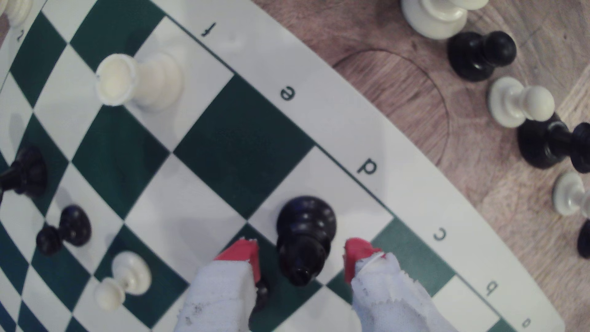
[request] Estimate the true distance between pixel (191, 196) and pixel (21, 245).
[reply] About 11.7 cm
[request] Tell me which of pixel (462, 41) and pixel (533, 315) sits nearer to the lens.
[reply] Pixel (462, 41)
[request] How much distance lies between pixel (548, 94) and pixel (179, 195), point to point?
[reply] About 13.2 cm
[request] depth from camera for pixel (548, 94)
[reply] About 9.3 cm
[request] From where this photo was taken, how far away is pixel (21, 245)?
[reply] About 13.9 cm
